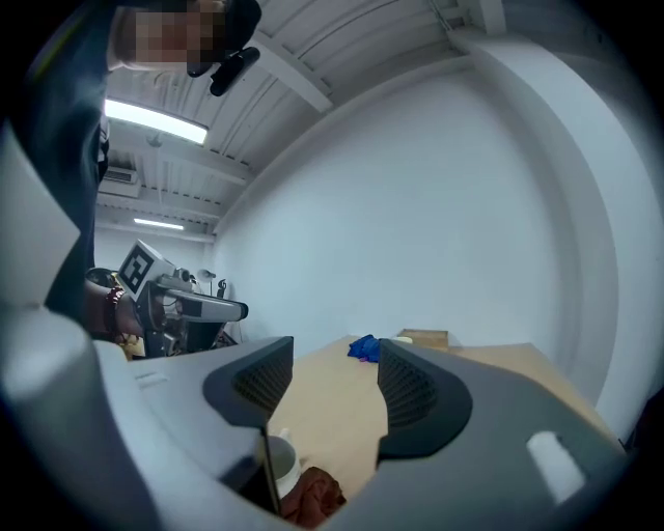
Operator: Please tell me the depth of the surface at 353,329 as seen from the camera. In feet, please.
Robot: 3.1 feet
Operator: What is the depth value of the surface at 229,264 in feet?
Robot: 9.2 feet
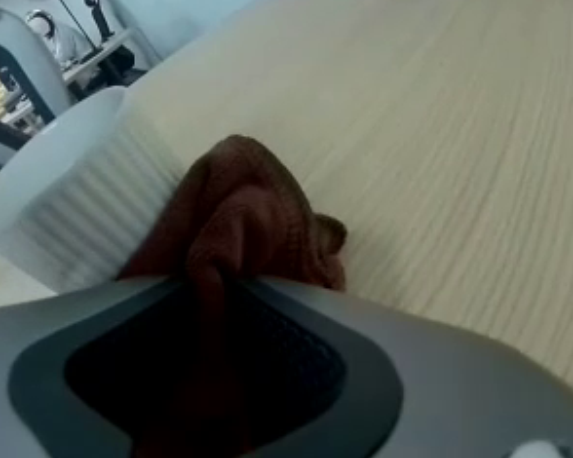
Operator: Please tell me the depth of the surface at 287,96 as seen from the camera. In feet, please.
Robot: 0.8 feet
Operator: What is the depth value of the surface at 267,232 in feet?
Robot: 0.4 feet
